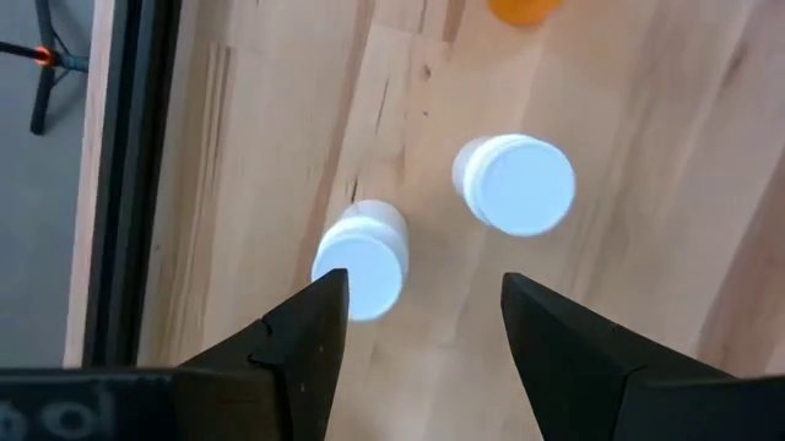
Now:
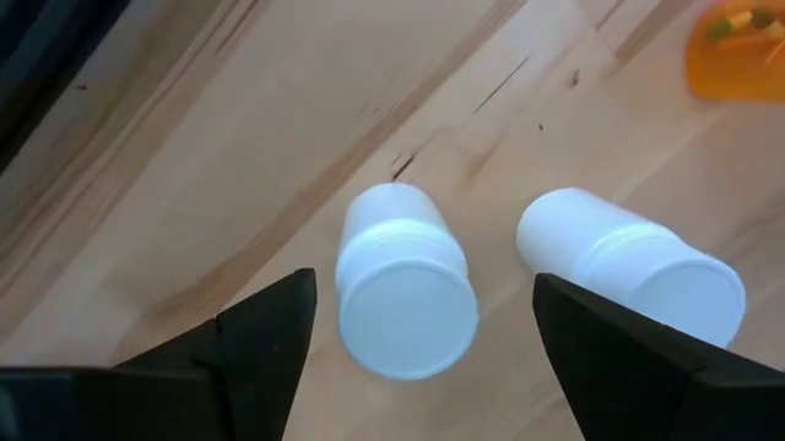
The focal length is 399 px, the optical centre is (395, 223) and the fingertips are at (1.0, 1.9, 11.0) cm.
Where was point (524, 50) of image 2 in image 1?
[383, 76]
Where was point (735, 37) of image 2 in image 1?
out of view
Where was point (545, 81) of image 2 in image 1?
[410, 84]
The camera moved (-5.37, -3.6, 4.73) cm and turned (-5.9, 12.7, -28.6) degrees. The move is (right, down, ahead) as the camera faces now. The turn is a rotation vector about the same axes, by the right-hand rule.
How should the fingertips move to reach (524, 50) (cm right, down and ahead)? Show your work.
Match in image 1: (383, 76)
Lens distortion: small
With the camera's turn undone = (383, 76) rotated by (5.9, -12.7, 28.6) degrees = (381, 18)
Disparity in x = 381 - 524 = -143 px
Pixels from centre = 381 - 395 = -14 px
Depth = (focal length × move right - pixels from centre × move ahead) / disparity = (399 × (-5.37) - (-14) × 4.73) / (-143) = (-2142.63 - (-66.22)) / (-143) = -2076.41 / (-143) = 14.5 cm
Right of the camera = (x - centre x) × depth / focal length = (524 - 395) × 14.5 / 399 = 4.7 cm
Down from the camera = (y - centre y) × depth / focal length = (50 - 223) × 14.5 / 399 = -6.3 cm
Offset = (right, down, depth) - fingertips = (4.7, -6.3, 14.5) - (1.0, 1.9, 11.0) = (3.7, -8.2, 3.5) cm
Would the fingertips close on that exact spot? no
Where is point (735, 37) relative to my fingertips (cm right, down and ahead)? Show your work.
Match in image 1: out of view, so can't triangulate
Estimated depth ≈ 14.1 cm
Right of the camera ≈ 12.2 cm
Down from the camera ≈ -6.7 cm
Offset = (right, down, depth) - fingertips = (12.2, -6.7, 14.1) - (1.0, 1.9, 11.0) = (11.2, -8.6, 3.1) cm
Would the fingertips close on that exact spot? no
